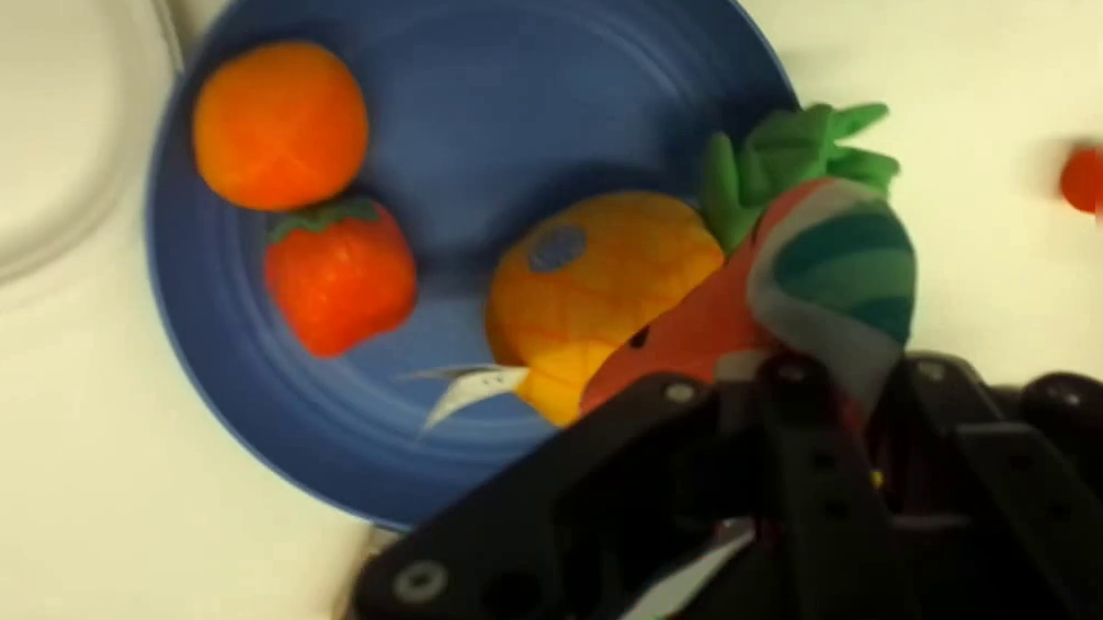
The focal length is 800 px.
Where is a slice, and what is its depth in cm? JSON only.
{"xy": [852, 262], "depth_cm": 13.9}
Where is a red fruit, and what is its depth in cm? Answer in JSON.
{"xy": [341, 285], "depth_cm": 28.1}
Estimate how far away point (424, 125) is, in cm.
31.5
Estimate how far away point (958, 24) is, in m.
0.371
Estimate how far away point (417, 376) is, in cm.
34.0
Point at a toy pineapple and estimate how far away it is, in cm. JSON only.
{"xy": [592, 267], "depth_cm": 26.8}
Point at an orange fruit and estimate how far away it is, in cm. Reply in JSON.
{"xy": [280, 127], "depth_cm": 25.7}
